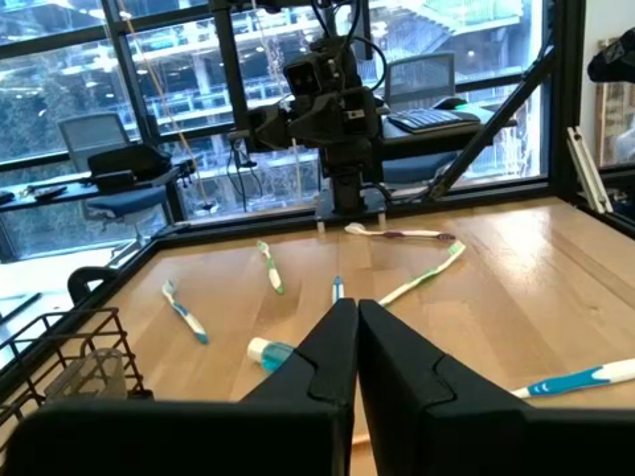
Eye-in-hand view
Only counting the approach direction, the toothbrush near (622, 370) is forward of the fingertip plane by 17.6 centimeters.
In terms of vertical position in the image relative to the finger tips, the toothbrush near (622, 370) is further down.
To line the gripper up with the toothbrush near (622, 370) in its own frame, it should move 22.6 centimeters right and 14.8 centimeters down.
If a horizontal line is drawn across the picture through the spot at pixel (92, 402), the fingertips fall above it.
